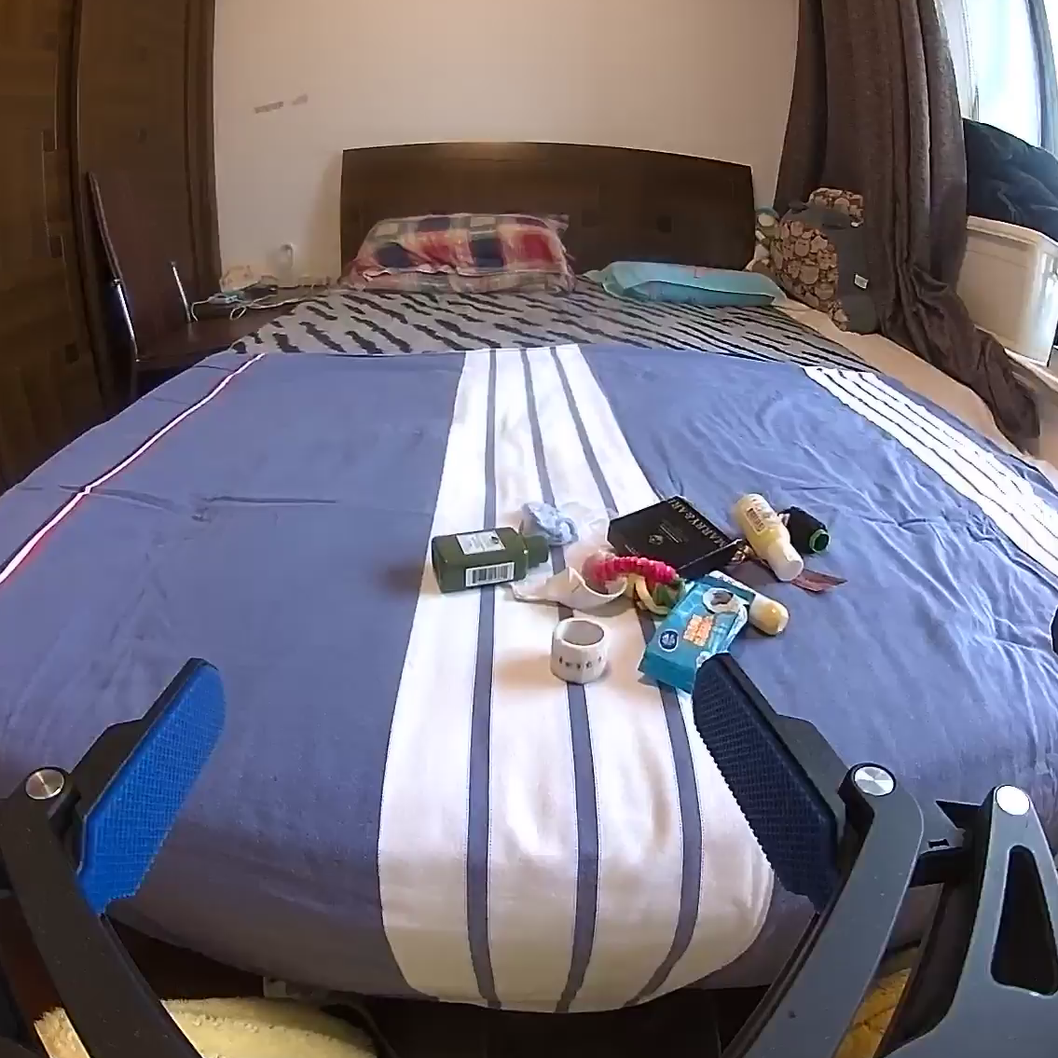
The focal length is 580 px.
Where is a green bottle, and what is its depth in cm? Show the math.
Pixel: (480, 557)
Endpoints: (433, 565), (548, 549)
Apparent size = sqrt((548 - 433)^2 + (565 - 549)^2) = 116 px
Real size: about 8.5 cm
Distance = focal length * real size / apparent size = 580 * 8.5 / 116 = 42.5 cm
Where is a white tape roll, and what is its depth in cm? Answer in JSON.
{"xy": [579, 646], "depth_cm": 30.5}
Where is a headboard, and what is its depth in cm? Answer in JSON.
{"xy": [630, 204], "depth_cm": 171.8}
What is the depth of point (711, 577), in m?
0.359
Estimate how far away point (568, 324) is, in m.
1.175
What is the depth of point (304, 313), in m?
1.364
